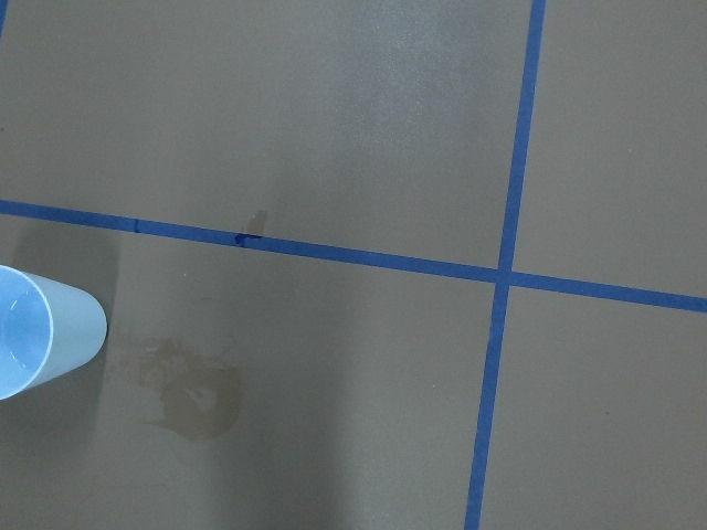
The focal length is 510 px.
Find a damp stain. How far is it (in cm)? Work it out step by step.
Location: (200, 389)
Opposite edges: (138, 371), (239, 414)
Apparent span = sqrt((239 - 138)**2 + (414 - 371)**2) = 110 px
Physical span ~ 7.9 cm
Distance from the camera = focal length * physical span / apparent span = 510 * 7.9 / 110 = 36.6 cm
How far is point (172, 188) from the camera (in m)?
0.371
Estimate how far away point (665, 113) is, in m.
0.364
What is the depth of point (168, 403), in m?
0.362
